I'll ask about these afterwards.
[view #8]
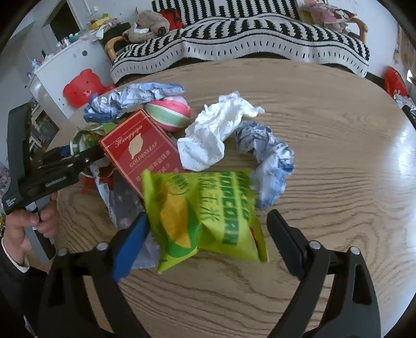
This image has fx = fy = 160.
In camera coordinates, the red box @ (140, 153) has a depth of 13.4 cm.
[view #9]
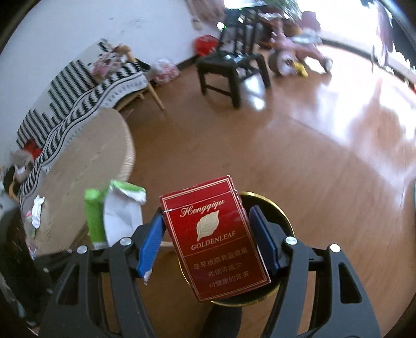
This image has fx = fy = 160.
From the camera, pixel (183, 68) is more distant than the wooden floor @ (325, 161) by 119.8 cm.
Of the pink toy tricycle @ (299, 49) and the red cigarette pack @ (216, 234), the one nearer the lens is the red cigarette pack.
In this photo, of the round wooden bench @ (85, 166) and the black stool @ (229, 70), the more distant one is the black stool.
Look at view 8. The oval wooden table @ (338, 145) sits 13.9 cm from the camera.
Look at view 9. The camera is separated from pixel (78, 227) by 18.6 cm.
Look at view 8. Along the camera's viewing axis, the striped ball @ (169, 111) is 16.6 cm out.
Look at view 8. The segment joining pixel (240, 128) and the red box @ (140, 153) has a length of 9.8 cm.
